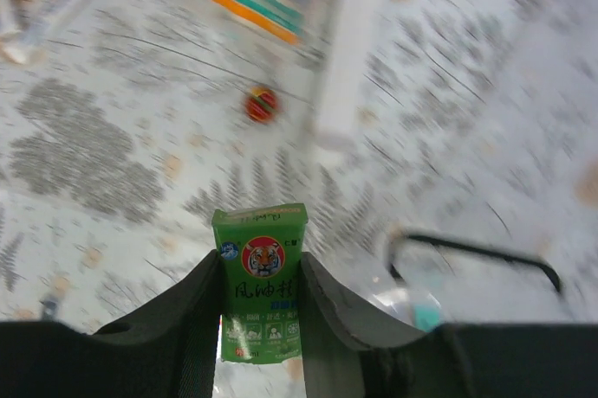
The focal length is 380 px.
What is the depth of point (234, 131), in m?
0.285
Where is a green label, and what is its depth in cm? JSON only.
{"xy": [260, 234], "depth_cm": 12.9}
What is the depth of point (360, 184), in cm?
29.1
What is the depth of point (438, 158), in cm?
29.0
